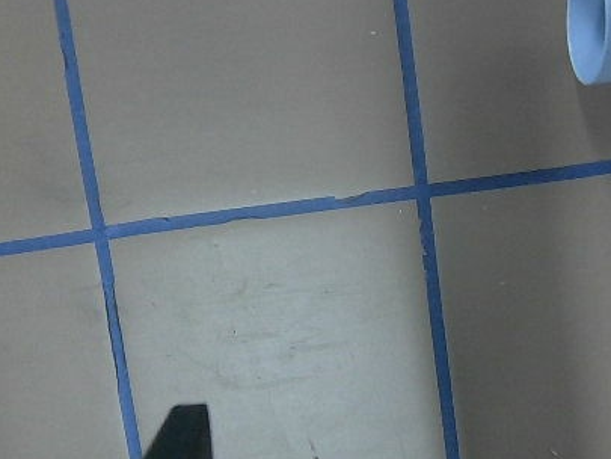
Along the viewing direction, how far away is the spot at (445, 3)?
0.486 meters.
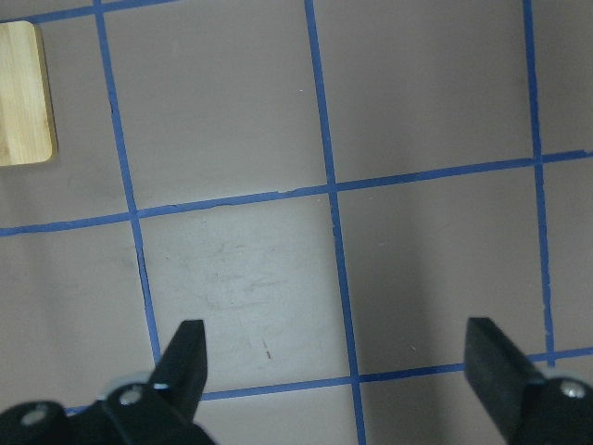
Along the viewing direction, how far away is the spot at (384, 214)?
0.507 meters.
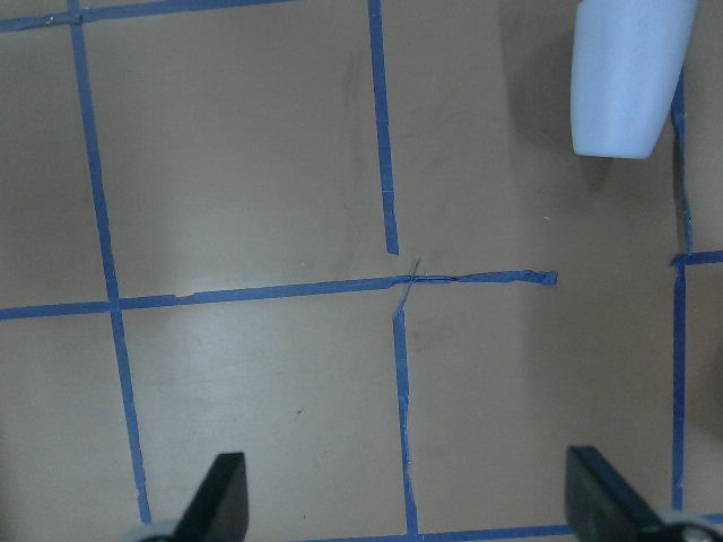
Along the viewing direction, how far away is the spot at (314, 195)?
0.440 meters.
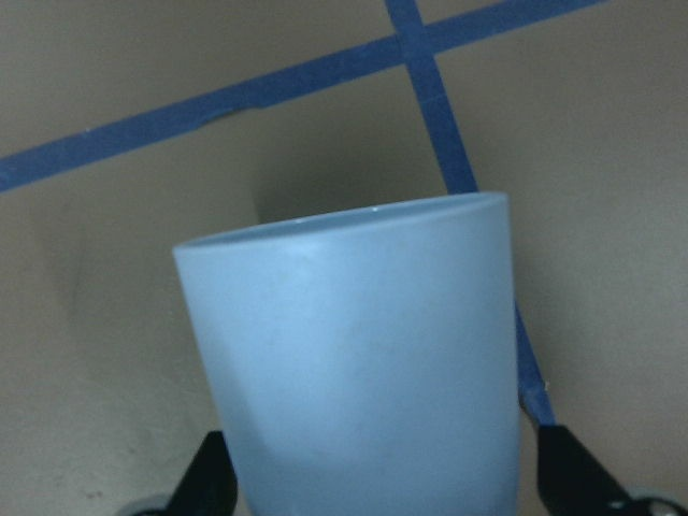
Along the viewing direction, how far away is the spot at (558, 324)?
0.174 meters.
